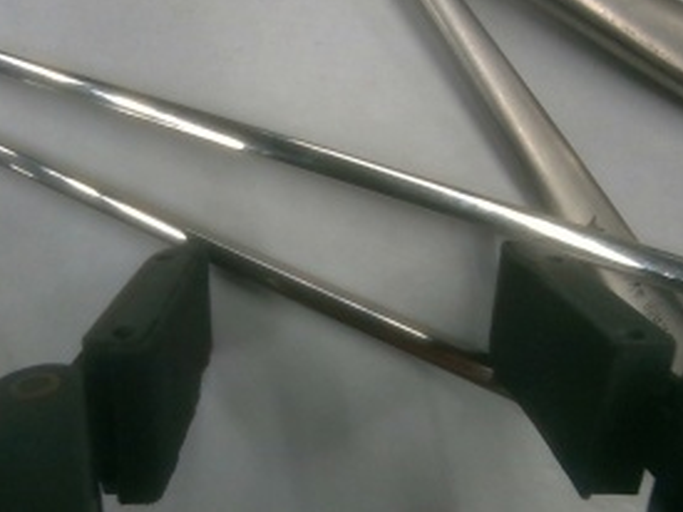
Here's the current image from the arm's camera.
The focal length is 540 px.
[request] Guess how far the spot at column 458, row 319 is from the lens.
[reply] I'd say 11.1 centimeters.
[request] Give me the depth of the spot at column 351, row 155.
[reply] Roughly 10.7 centimeters from the viewpoint.
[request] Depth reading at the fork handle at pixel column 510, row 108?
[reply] Roughly 10.8 centimeters.
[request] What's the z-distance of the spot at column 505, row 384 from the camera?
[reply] Estimated at 8.9 centimeters.
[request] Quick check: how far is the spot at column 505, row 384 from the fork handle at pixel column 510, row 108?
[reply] ~5.4 centimeters
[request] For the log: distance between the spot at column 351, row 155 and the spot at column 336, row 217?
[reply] I'd say 1.3 centimeters.
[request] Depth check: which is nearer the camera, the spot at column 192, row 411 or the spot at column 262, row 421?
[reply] The spot at column 192, row 411, by the look of it.
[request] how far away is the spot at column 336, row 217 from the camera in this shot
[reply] Estimated at 10.8 centimeters.
